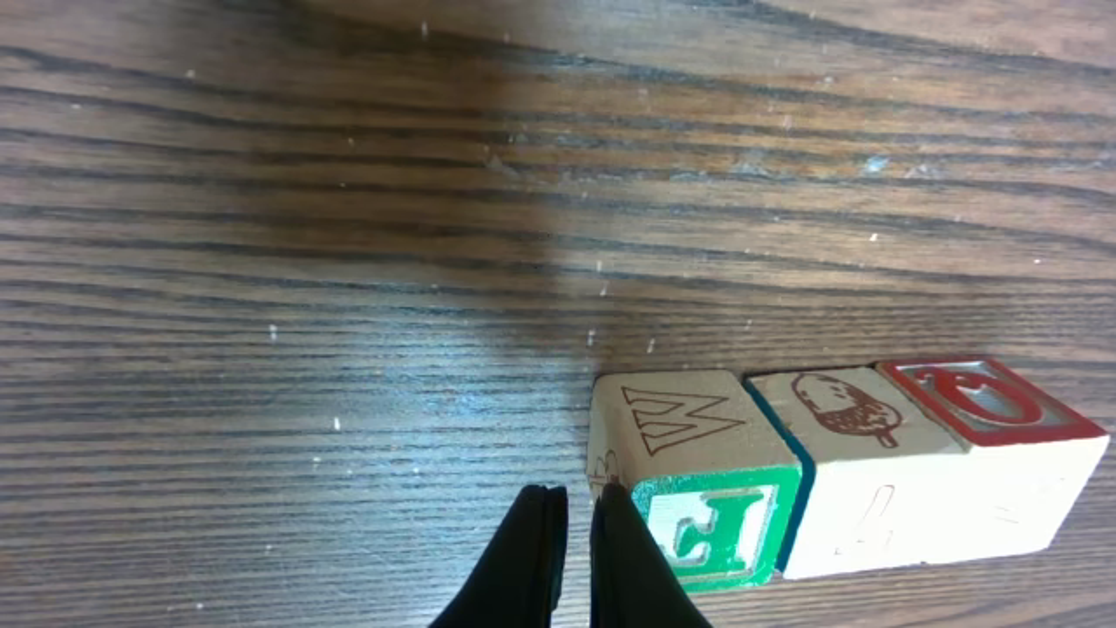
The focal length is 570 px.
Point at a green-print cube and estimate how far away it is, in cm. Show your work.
Pixel: (687, 445)
Endpoints: (694, 372), (694, 590)
Apparent span = 590 − 372 = 218 px
True span ≈ 4.1 cm
Distance = focal length × true span / apparent span = 570 × 4.1 / 218 = 10.7 cm
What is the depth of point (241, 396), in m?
0.11
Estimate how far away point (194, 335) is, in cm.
10.0
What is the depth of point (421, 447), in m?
0.12
